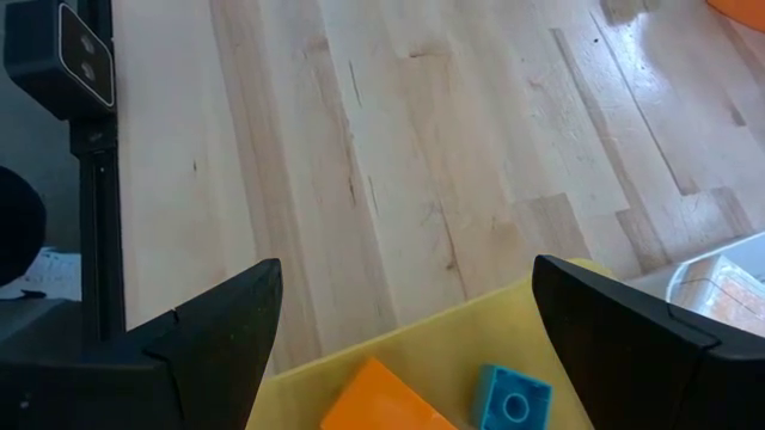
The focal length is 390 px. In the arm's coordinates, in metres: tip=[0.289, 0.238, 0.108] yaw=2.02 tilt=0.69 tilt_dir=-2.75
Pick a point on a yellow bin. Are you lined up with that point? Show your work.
Yellow bin: pixel (395, 357)
Spot straight below the gripper: (388, 314)
Offset right in the picture ~ 0.004 m
Offset up in the picture ~ -0.023 m
Picture right, in the arm's axes = (cos(yaw), sin(yaw)) = (cos(2.02), sin(2.02)) = (-0.434, 0.901)
Picture up, in the arm's axes = (-sin(yaw), cos(yaw)) = (-0.901, -0.434)
Move = offset right * picture right + offset up * picture up = 0.004 * (-0.434, 0.901) + (-0.023) * (-0.901, -0.434) = (0.019, 0.014) m
Goal = tip + move = (0.289, 0.238) + (0.019, 0.014) = (0.308, 0.252) m
Distance to move = sqrt(0.019**2 + 0.014**2) = 0.024 m
Lined up (within 0.02 m)? 0.024 >= 0.02, so no
